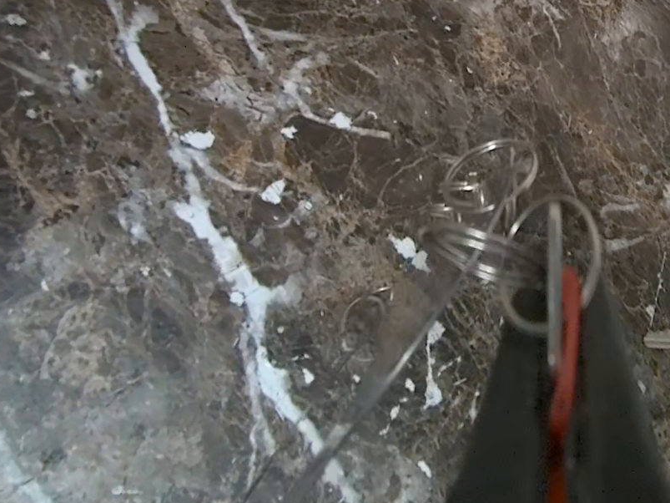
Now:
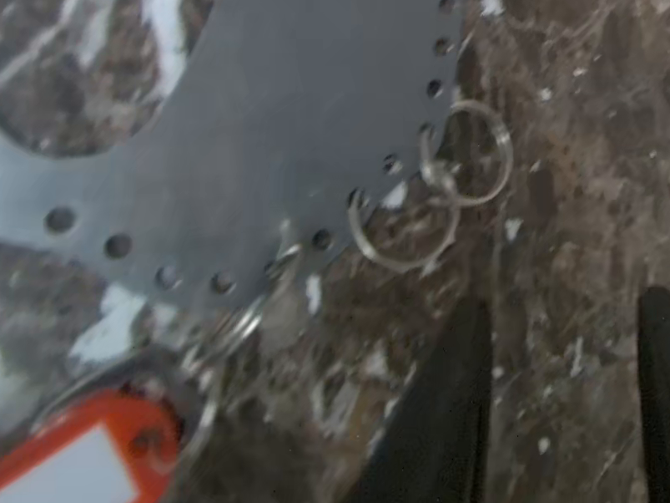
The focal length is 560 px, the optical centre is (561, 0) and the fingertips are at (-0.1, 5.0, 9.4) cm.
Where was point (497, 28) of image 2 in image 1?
[440, 272]
